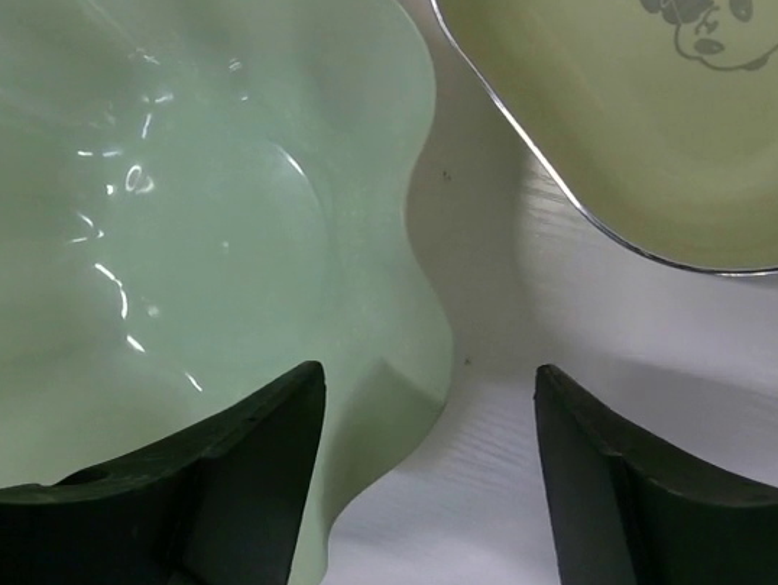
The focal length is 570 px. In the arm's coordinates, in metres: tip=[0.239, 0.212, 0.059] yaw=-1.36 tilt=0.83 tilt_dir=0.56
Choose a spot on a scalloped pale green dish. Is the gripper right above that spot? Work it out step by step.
Scalloped pale green dish: pixel (200, 133)
Spot straight below the gripper: (427, 377)
Offset right in the picture ~ -0.109 m
Offset up in the picture ~ 0.077 m
Picture right, in the arm's axes = (cos(yaw), sin(yaw)) = (cos(-1.36), sin(-1.36)) = (0.209, -0.978)
Picture up, in the arm's axes = (-sin(yaw), cos(yaw)) = (0.978, 0.209)
Move = offset right * picture right + offset up * picture up = -0.109 * (0.209, -0.978) + 0.077 * (0.978, 0.209) = (0.053, 0.123) m
New position = tip + move = (0.239, 0.212) + (0.053, 0.123) = (0.292, 0.335) m
Distance to move = sqrt(0.053**2 + 0.123**2) = 0.134 m
Lined up (within 0.02 m)? 0.134 >= 0.02, so no
